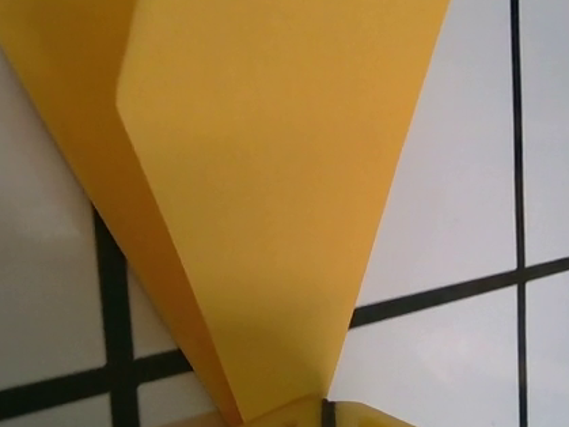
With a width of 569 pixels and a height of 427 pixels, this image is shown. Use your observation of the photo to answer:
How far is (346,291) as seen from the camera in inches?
3.61

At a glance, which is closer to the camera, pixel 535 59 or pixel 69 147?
pixel 69 147

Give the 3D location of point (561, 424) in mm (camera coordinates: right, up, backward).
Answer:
(78, -60, -144)

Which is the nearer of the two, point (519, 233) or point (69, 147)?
point (69, 147)

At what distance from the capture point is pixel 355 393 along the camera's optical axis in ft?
0.331

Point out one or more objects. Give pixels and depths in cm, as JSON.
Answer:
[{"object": "paper", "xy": [284, 148], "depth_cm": 8.0}]

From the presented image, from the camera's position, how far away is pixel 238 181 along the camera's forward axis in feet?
0.248

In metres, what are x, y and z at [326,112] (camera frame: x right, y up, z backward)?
(0.007, 0.016, -0.084)

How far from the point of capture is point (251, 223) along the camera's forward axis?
0.078 meters

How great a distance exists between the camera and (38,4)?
2.53 inches

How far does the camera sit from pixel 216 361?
0.079 metres

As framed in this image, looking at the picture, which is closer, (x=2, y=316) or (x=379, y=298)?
(x=2, y=316)

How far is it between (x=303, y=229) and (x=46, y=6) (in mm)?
45

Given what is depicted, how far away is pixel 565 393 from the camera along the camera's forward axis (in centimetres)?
14.5

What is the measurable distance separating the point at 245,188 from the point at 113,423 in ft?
0.124

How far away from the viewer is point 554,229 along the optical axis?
0.141 metres

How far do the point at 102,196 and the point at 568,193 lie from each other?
12.6 centimetres
